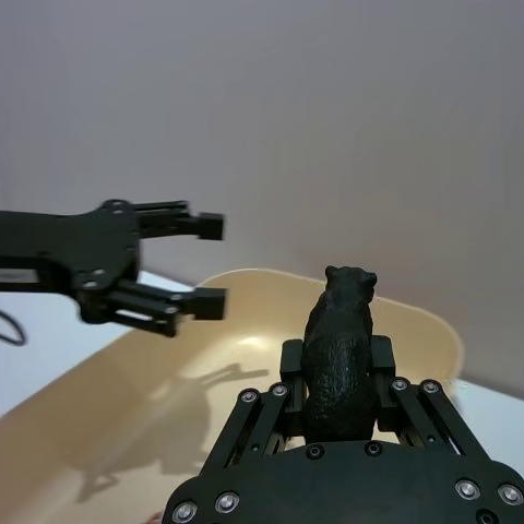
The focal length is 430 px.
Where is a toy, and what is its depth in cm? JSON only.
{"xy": [341, 338], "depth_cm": 16.0}
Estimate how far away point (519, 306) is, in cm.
34.2
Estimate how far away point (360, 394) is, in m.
0.148
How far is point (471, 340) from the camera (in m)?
0.381
